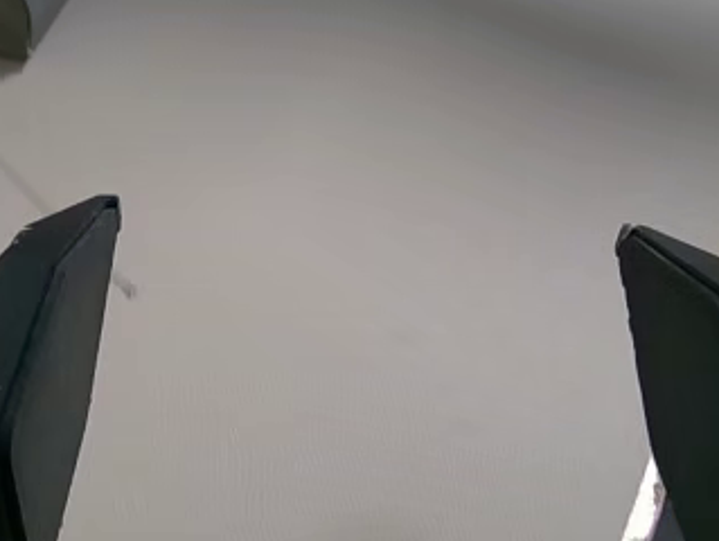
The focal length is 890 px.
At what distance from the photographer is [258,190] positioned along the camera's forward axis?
0.664ft

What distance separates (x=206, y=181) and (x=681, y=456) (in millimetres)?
124

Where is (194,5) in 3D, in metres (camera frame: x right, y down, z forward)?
(-0.045, -0.073, 0.237)

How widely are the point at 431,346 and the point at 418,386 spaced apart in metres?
0.010

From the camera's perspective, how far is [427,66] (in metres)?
0.241

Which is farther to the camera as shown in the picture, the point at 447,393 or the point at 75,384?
the point at 447,393

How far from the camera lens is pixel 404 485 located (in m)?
0.167

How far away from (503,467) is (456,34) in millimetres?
130

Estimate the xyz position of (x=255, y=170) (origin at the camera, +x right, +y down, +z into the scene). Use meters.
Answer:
(-0.024, -0.024, 0.206)

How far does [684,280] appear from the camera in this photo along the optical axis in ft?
0.361

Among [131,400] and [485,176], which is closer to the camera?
[131,400]

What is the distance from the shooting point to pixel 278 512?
159mm

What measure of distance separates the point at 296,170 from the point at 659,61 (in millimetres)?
122

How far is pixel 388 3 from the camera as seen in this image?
0.255 meters

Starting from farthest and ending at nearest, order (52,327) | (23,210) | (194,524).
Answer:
(23,210) > (194,524) > (52,327)

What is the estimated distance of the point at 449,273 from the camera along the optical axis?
19.9cm

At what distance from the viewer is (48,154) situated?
196 mm

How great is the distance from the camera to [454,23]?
0.835 ft

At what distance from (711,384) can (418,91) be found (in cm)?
14.6

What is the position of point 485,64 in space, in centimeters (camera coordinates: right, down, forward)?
(3.5, -5.8, 24.6)

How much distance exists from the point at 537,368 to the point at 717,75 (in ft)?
0.420

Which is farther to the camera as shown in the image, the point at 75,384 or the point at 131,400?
the point at 131,400

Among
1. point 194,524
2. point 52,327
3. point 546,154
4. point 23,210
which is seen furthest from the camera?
point 546,154
